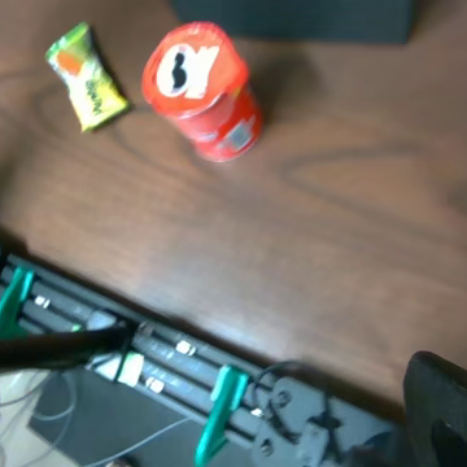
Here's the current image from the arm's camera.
(1) If the gripper's lateral error is its position minus the green packet at pixel column 99, row 103's, with rightward positive in the camera view, is that error positive or negative?
Solution: positive
(2) If the robot turned its wrist camera as little as possible so that the green packet at pixel column 99, row 103 ended up dead centre, would it turn right or left?
Solution: left
